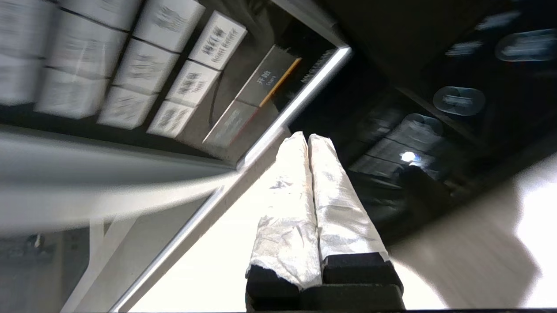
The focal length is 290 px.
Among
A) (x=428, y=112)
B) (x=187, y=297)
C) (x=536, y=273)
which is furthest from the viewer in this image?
(x=187, y=297)

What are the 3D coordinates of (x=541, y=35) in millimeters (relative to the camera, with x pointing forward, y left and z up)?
(112, -102, 47)

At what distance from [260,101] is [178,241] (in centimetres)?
16.4

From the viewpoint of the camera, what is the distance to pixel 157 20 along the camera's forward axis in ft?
0.35

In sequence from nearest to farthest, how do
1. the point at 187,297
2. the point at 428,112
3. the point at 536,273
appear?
the point at 536,273, the point at 428,112, the point at 187,297

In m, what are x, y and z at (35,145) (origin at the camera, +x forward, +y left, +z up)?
(0.124, 0.105, 0.005)

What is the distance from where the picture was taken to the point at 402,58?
15.0cm

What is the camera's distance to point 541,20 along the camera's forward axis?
112 mm

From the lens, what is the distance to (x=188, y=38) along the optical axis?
117 millimetres

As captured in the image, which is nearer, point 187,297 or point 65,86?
point 65,86

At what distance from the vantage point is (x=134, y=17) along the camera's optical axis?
10.3cm

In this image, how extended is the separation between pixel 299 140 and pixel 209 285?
0.21m

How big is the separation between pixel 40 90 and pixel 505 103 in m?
0.19

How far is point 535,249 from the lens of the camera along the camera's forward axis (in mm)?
110

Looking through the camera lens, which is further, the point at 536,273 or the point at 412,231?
the point at 412,231

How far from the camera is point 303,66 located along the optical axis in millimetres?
152

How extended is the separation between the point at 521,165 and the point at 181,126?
15.4cm

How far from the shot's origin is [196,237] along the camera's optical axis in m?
0.29

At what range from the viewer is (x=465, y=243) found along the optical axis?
0.13 m

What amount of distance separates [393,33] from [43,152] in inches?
7.02

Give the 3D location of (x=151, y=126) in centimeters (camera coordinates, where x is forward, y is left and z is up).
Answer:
(14.3, 6.3, 1.5)
